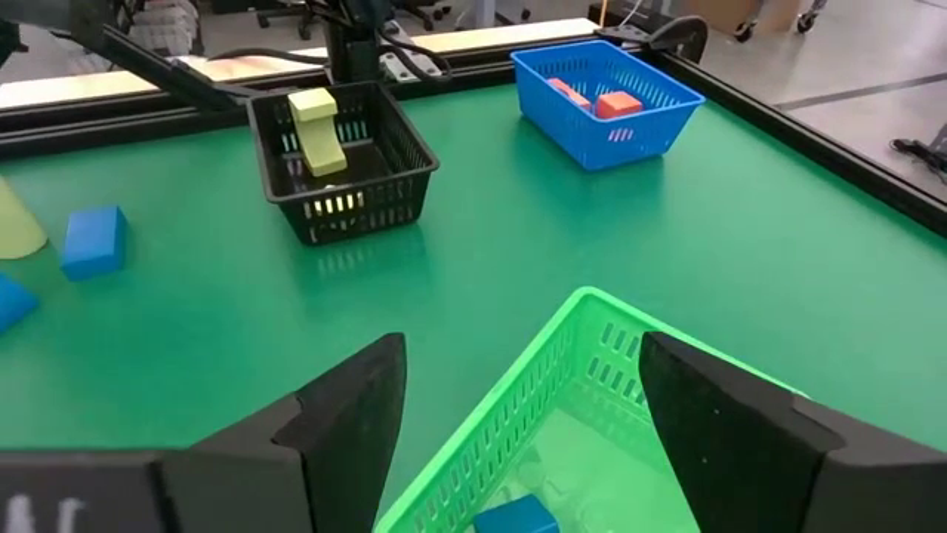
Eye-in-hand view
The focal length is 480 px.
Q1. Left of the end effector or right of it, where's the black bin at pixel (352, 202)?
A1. Left.

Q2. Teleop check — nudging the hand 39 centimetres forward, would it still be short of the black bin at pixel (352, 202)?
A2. No.

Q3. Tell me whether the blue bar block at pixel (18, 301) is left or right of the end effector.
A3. Left.

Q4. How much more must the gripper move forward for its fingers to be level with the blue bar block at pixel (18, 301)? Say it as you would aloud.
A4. Sixteen centimetres.

